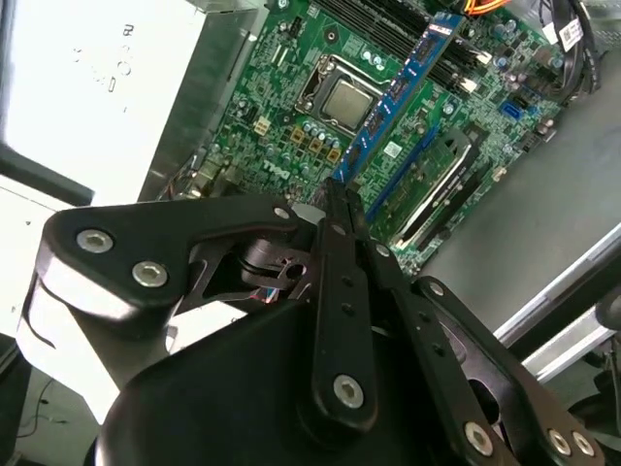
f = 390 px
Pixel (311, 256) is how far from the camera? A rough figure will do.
0.11 metres
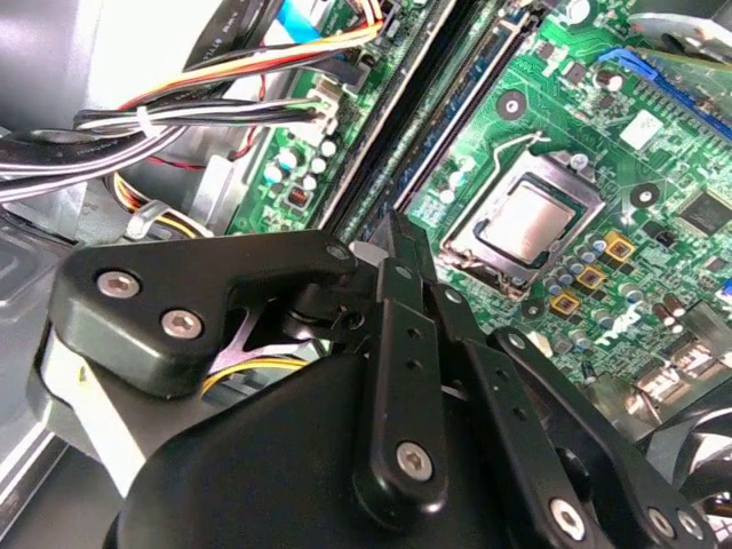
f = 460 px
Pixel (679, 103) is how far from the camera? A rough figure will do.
0.18 metres
